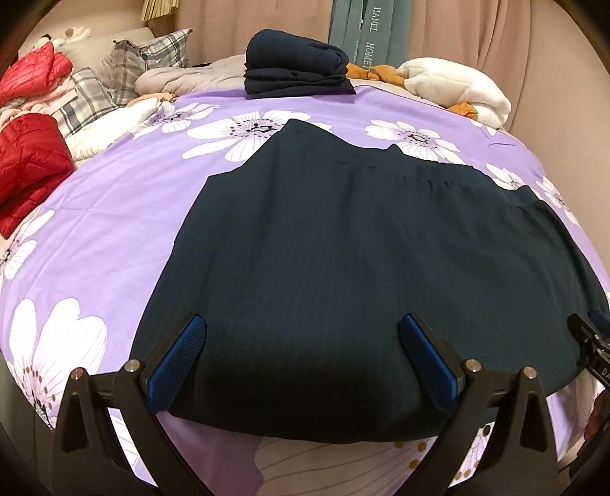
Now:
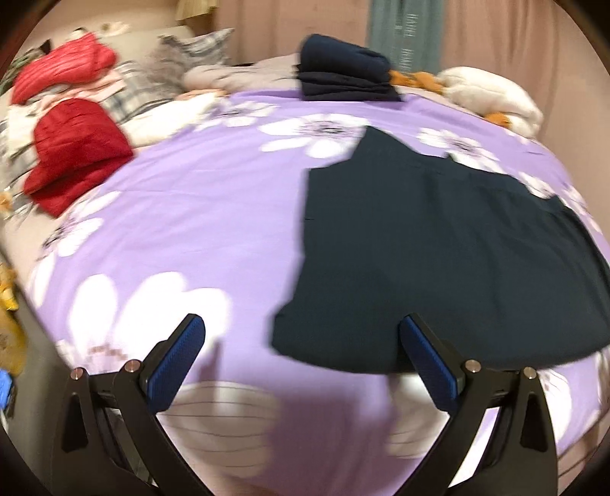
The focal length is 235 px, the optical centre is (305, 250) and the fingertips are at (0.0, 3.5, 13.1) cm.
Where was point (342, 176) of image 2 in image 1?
[242, 180]
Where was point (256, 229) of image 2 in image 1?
[145, 251]
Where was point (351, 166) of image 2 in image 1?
[256, 167]
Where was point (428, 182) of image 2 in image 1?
[359, 179]
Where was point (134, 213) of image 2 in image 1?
[60, 235]
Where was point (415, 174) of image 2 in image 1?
[343, 170]
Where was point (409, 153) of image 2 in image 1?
[340, 146]
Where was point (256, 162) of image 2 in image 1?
[173, 171]
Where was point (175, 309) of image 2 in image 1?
[70, 337]
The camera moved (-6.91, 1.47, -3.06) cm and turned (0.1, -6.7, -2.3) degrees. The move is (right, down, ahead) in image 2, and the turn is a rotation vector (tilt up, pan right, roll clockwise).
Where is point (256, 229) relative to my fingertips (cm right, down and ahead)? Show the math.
Same point in image 1: (145, 251)
Lens distortion: too large to triangulate
Depth ≈ 20.6 cm
Right of the camera = (x - centre x) · depth / focal length = (256 - 305) · 20.6 / 235 = -4.3 cm
Down from the camera = (y - centre y) · depth / focal length = (229 - 250) · 20.6 / 235 = -1.8 cm
Offset = (right, down, depth) - fingertips = (-4.3, -1.8, 20.6) - (0.0, 3.5, 13.1) = (-4.3, -5.3, 7.5) cm
Between the fingers? no
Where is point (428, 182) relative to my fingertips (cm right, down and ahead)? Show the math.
Same point in image 1: (359, 179)
Lens distortion: too large to triangulate
Depth ≈ 22.1 cm
Right of the camera ≈ 13.3 cm
Down from the camera ≈ -7.3 cm
Offset = (right, down, depth) - fingertips = (13.3, -7.3, 22.1) - (0.0, 3.5, 13.1) = (13.3, -10.8, 9.0) cm
Between the fingers? no
